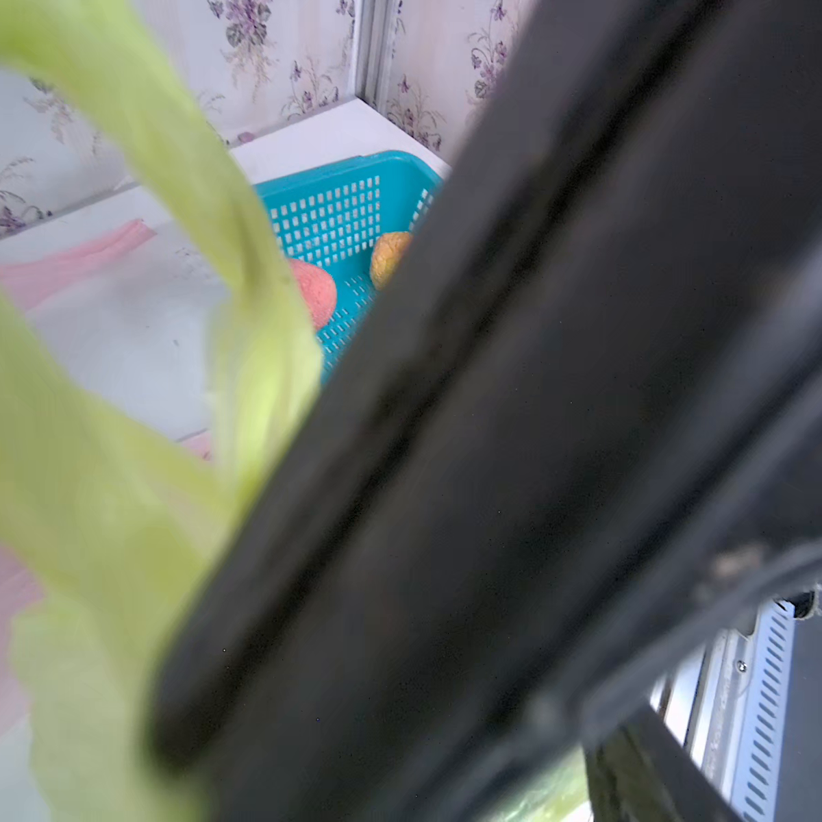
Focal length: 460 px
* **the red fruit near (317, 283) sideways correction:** Left: 0.144 m
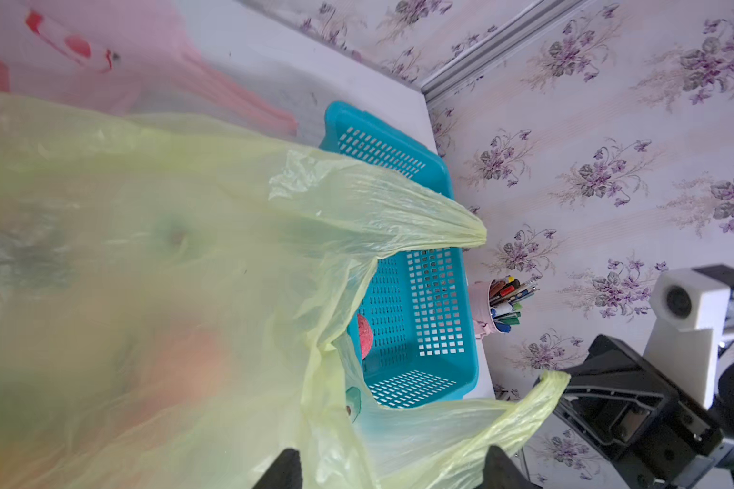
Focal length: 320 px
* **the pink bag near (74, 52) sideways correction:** Left: 0.272 m
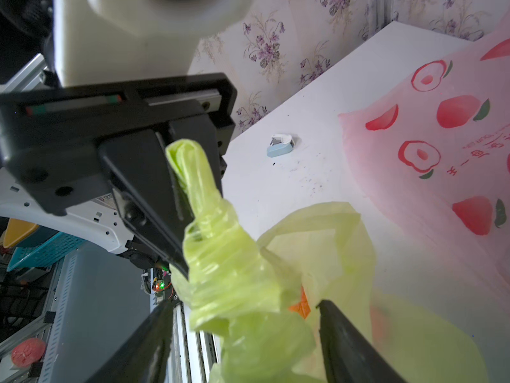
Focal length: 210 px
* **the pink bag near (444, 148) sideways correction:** Right: 0.334 m
